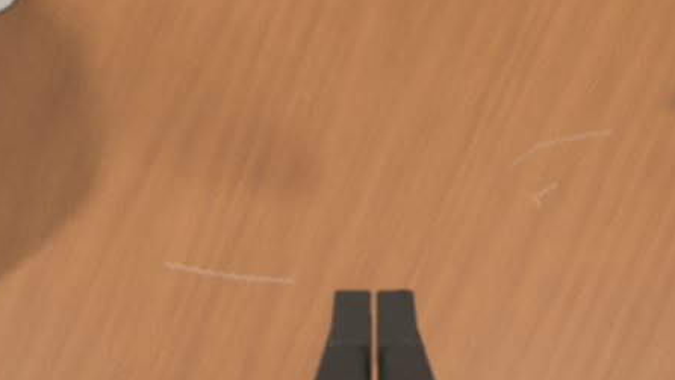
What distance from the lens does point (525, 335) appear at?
167mm

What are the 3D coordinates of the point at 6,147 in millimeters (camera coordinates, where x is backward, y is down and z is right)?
(-169, -10, -79)

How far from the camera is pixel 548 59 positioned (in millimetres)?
166

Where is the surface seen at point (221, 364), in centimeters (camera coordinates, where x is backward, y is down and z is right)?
(-16.8, 4.3, -2.8)

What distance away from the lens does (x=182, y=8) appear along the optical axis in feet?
0.551

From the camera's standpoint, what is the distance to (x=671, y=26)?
6.51 inches

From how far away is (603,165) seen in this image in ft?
0.545

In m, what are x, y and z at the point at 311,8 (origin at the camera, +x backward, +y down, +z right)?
(-0.167, -0.043, -0.006)

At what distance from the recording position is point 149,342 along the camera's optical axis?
16.9 centimetres

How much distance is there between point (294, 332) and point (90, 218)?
56 mm

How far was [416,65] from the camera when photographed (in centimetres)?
16.7

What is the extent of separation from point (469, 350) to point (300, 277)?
46 mm

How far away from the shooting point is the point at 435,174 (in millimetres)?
167

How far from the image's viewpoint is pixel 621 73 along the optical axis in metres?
0.166
